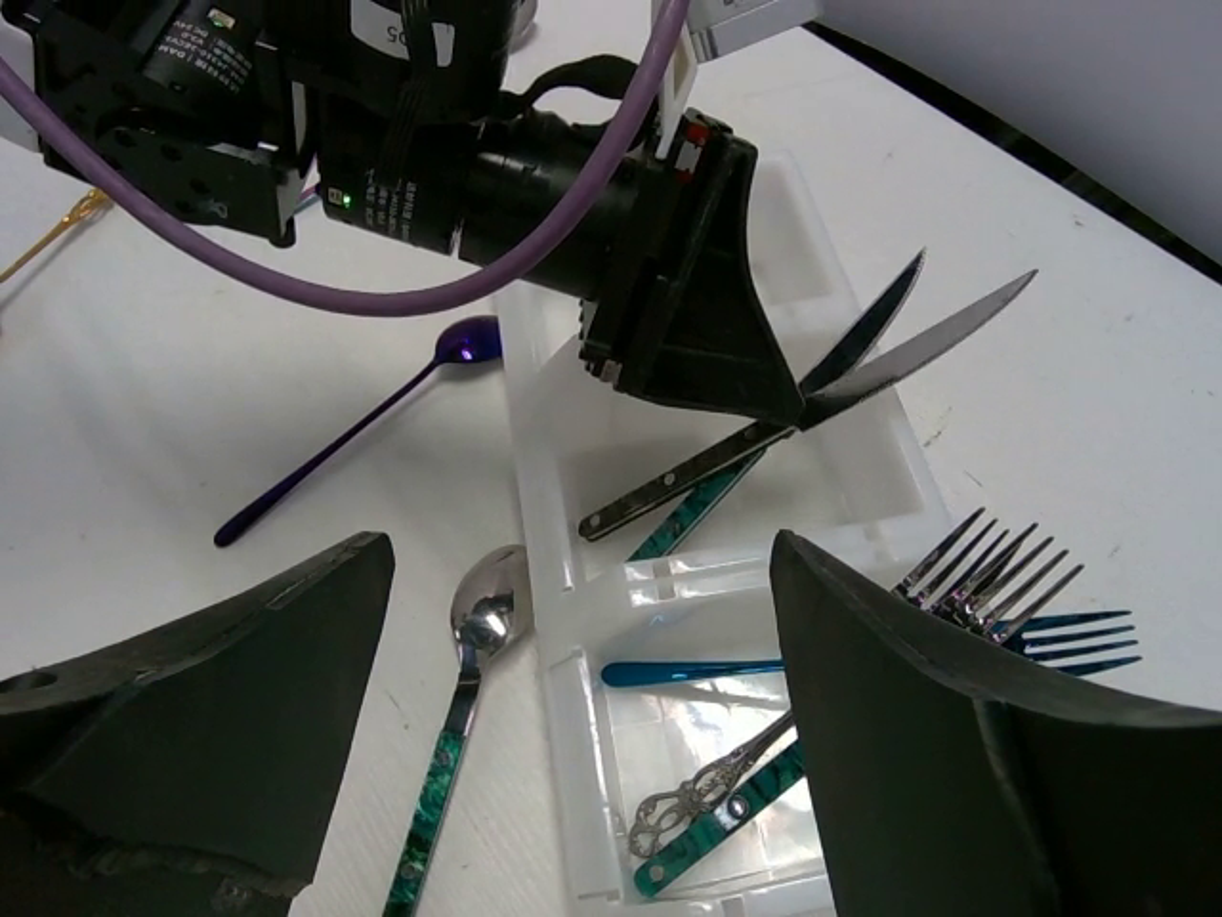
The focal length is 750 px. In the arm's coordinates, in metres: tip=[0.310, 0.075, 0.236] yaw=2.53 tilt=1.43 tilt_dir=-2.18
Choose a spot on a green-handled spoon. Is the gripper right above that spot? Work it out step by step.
Green-handled spoon: at (478, 621)
Going straight down, the gripper lands at: (597, 738)
Offset right in the picture ≈ -0.061 m
Offset up in the picture ≈ 0.063 m
Picture right, in the arm's axes = (cos(yaw), sin(yaw)) = (cos(2.53), sin(2.53)) = (-0.819, 0.574)
Picture up, in the arm's axes = (-sin(yaw), cos(yaw)) = (-0.574, -0.819)
Move = offset right * picture right + offset up * picture up = -0.061 * (-0.819, 0.574) + 0.063 * (-0.574, -0.819) = (0.014, -0.087) m
Target = tip + move = (0.310, 0.075) + (0.014, -0.087) = (0.324, -0.012) m
Length of the move = sqrt(0.014^2 + (-0.087)^2) = 0.088 m
Lined up (within 0.02 m)? 0.088 >= 0.02, so no
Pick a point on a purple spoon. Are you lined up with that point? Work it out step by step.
Purple spoon: at (468, 342)
Going straight down, the gripper lands at: (597, 738)
Offset right in the picture ≈ -0.081 m
Offset up in the picture ≈ 0.228 m
Picture right, in the arm's axes = (cos(yaw), sin(yaw)) = (cos(2.53), sin(2.53)) = (-0.819, 0.574)
Picture up, in the arm's axes = (-sin(yaw), cos(yaw)) = (-0.574, -0.819)
Move = offset right * picture right + offset up * picture up = -0.081 * (-0.819, 0.574) + 0.228 * (-0.574, -0.819) = (-0.065, -0.233) m
Target = tip + move = (0.310, 0.075) + (-0.065, -0.233) = (0.245, -0.158) m
Length of the move = sqrt((-0.065)^2 + (-0.233)^2) = 0.242 m
Lined up (within 0.02 m)? 0.242 >= 0.02, so no
